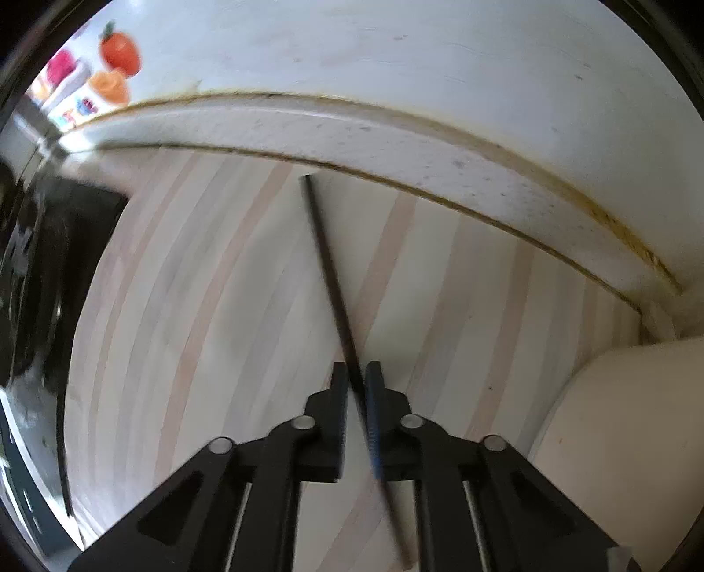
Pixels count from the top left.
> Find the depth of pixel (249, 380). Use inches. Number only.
5.6
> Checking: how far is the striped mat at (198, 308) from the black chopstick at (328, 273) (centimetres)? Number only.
8.8
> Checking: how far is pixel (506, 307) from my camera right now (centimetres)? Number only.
14.6
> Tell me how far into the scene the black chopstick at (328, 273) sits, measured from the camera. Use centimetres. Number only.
15.4
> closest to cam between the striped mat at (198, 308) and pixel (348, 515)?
pixel (348, 515)
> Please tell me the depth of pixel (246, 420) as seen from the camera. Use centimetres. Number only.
13.5
